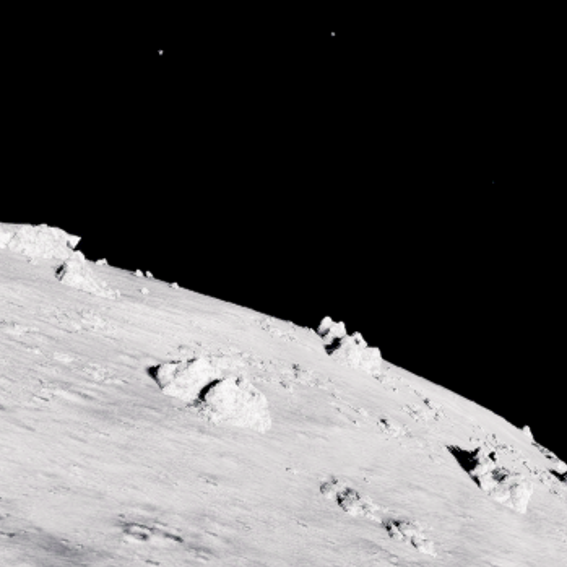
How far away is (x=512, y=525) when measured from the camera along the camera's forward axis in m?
33.3

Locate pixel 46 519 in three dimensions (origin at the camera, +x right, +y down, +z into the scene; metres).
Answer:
(-6.98, 7.16, 15.88)

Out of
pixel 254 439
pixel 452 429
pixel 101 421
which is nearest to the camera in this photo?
pixel 101 421

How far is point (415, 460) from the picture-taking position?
37.8 m

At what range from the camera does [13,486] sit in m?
17.0

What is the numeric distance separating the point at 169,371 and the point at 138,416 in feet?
17.9

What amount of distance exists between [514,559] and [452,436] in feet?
73.4

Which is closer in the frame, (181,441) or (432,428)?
(181,441)

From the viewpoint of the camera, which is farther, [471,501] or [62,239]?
[62,239]

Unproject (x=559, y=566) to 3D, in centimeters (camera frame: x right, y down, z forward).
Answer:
(1822, 1875, 2953)

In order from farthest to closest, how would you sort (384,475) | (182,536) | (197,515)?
1. (384,475)
2. (197,515)
3. (182,536)

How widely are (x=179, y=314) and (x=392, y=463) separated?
2415cm

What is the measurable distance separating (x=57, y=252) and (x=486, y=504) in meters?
45.7

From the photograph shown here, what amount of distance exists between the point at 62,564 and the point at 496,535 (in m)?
26.9

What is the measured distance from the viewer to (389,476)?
32.2 meters

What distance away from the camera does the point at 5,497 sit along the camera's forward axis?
53.4ft

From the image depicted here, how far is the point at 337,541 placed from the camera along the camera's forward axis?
70.0 feet

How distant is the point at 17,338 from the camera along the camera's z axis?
3077 cm

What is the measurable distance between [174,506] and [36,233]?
40632 mm

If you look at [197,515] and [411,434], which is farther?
[411,434]

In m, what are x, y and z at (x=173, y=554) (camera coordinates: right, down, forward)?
(-3.52, 8.77, 16.22)

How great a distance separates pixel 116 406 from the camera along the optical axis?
2667cm

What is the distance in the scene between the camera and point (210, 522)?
1908 cm
